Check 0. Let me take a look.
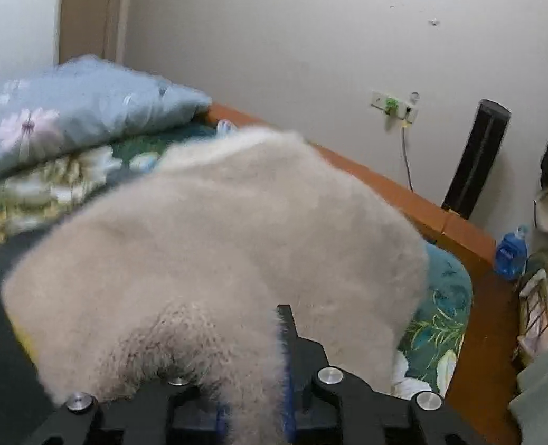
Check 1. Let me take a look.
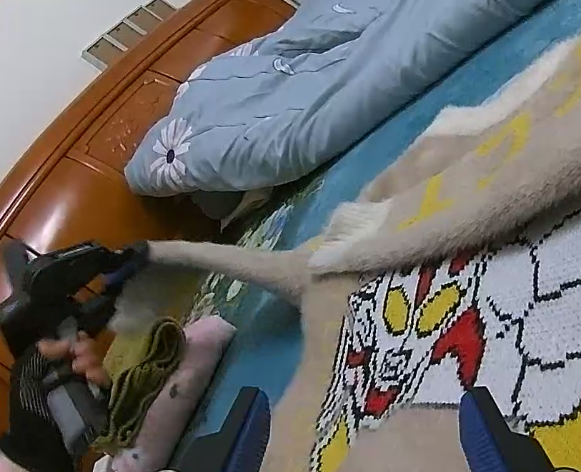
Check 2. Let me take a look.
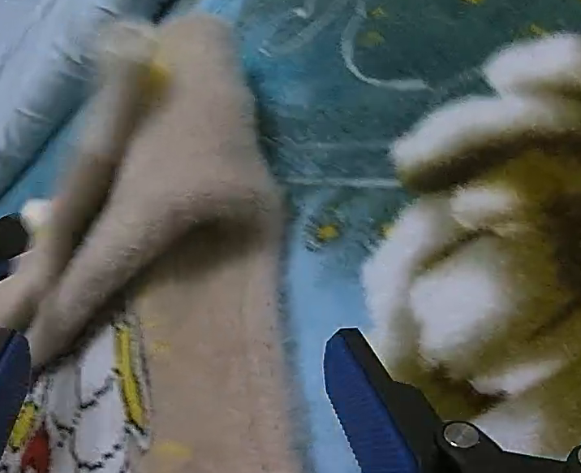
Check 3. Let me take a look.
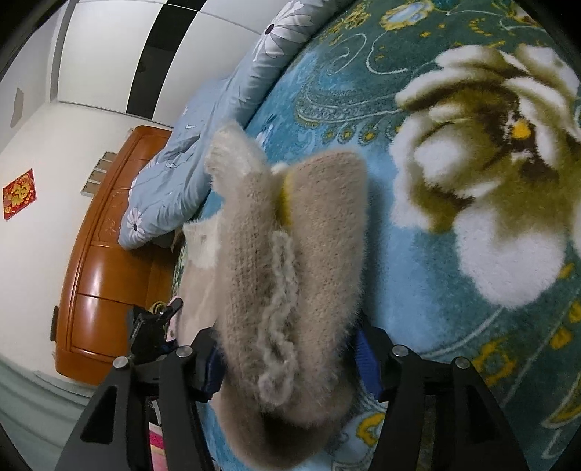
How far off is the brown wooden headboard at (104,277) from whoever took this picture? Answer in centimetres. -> 77.6 cm
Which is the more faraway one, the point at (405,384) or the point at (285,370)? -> The point at (285,370)
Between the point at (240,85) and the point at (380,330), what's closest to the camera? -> The point at (380,330)
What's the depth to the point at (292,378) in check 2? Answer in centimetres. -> 15.0 cm
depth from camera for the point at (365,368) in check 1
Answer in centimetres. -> 22.6 cm
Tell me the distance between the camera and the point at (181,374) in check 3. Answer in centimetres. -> 5.9 cm
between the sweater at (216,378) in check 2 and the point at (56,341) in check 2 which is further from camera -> The point at (56,341) in check 2
